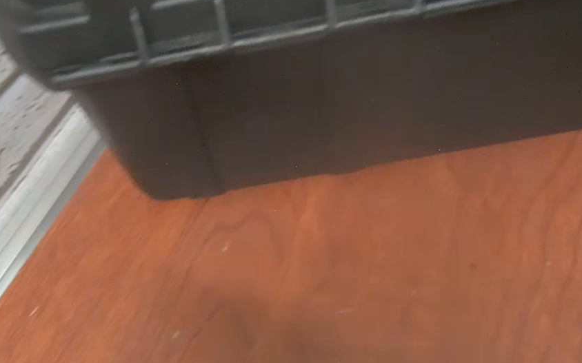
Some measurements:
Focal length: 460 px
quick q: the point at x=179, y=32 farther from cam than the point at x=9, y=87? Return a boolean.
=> False
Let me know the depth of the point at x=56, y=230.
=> 23.4 cm
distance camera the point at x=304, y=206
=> 22.5 cm
